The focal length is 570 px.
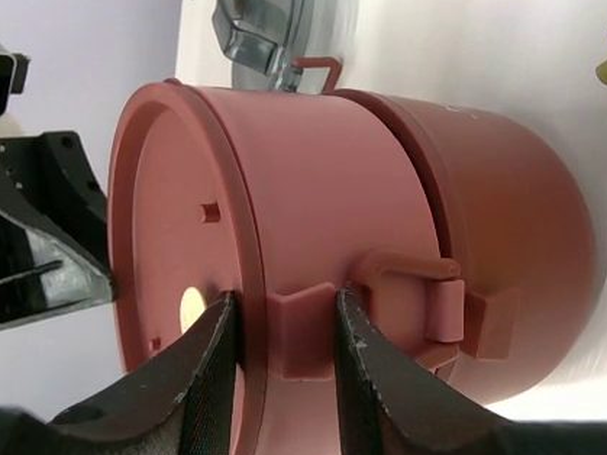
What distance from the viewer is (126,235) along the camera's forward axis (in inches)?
10.10

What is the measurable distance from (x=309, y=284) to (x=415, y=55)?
228mm

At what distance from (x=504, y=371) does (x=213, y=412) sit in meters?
0.156

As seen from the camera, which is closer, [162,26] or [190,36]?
[190,36]

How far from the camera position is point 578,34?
0.806 feet

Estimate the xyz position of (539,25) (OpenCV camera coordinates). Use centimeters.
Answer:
(11.0, -9.4, 26.2)

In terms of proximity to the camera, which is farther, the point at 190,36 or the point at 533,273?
the point at 190,36

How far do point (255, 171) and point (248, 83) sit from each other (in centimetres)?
32.2

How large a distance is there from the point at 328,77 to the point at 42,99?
44.1 cm

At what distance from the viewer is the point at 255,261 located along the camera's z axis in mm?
142

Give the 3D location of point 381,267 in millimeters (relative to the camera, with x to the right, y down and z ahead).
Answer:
(21, 11, 155)

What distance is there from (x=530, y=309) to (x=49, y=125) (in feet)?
2.135

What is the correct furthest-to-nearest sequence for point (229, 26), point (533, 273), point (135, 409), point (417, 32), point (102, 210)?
point (229, 26)
point (417, 32)
point (102, 210)
point (533, 273)
point (135, 409)

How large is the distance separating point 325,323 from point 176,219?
0.294 feet

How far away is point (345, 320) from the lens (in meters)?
0.126

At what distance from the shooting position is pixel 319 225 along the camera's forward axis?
0.503 ft

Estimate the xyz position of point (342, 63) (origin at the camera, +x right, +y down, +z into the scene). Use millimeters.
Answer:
(27, -115, 396)

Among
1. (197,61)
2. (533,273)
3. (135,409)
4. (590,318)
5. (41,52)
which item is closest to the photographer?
(135,409)

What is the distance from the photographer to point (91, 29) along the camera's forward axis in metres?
0.686

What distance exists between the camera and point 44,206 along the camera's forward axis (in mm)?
316

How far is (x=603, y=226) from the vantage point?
0.238 m

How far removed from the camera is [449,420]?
7.4cm
